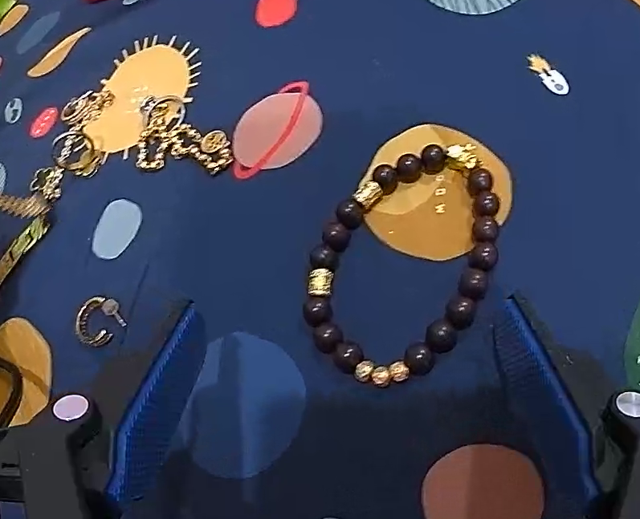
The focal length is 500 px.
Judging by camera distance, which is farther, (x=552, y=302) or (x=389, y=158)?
(x=389, y=158)

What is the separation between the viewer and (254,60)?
0.638ft

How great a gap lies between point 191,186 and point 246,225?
31mm

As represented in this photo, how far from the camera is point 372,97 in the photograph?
6.61 inches

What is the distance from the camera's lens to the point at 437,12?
174 millimetres

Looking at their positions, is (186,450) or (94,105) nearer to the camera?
(186,450)

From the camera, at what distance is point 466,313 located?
0.409 feet

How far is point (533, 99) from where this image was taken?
147 mm

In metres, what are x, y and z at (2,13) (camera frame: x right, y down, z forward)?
(-0.304, -0.214, 0.353)

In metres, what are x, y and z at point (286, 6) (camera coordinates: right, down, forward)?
(-0.016, -0.112, 0.202)

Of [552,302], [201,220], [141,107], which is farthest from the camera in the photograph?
[141,107]

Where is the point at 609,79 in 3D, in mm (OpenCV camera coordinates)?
(98, -58, 140)

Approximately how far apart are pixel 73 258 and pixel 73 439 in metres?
0.127

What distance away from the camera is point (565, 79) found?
0.146 metres

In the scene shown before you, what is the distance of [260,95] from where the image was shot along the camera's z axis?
0.185 m

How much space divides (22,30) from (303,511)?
371 millimetres

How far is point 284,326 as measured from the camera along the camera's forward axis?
14.4cm

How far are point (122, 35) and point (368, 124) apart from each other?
165mm

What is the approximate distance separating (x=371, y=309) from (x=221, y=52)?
0.137 meters

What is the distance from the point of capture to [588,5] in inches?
6.09

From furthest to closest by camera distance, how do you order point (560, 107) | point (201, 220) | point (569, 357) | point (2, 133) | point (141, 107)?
point (2, 133), point (141, 107), point (201, 220), point (560, 107), point (569, 357)

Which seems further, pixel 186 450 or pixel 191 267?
pixel 191 267

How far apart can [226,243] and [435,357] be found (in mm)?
76
